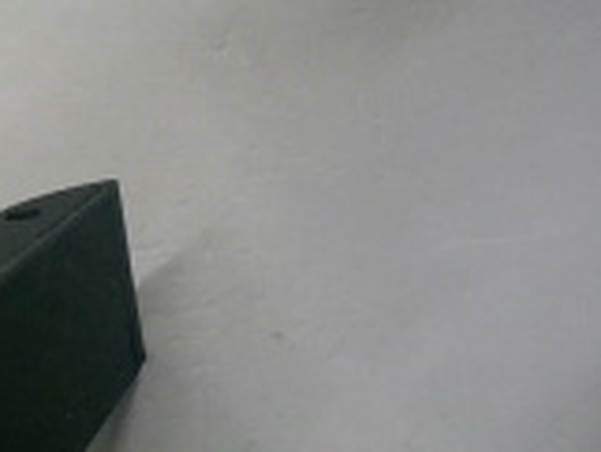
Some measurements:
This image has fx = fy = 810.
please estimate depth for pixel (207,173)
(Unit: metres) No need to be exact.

0.11 m

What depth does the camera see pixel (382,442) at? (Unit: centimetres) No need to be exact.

9 cm

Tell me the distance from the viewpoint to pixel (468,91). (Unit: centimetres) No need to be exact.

11 cm

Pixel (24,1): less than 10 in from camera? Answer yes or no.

yes

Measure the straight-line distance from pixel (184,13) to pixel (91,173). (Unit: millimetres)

28 mm

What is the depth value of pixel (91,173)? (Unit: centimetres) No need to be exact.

11 cm

